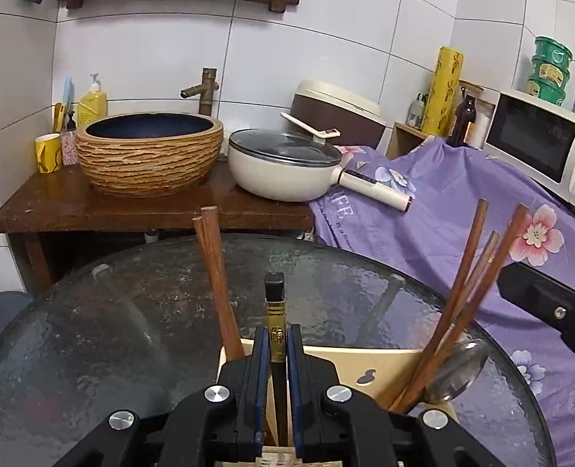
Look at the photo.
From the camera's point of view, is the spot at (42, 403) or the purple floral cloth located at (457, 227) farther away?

The purple floral cloth located at (457, 227)

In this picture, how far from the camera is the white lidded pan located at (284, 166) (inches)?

26.0 in

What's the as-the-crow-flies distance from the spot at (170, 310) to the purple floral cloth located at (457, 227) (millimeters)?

725 mm

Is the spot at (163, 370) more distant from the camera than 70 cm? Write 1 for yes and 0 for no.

0

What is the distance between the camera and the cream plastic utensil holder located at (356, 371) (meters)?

0.198 m

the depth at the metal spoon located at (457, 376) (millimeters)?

163 mm

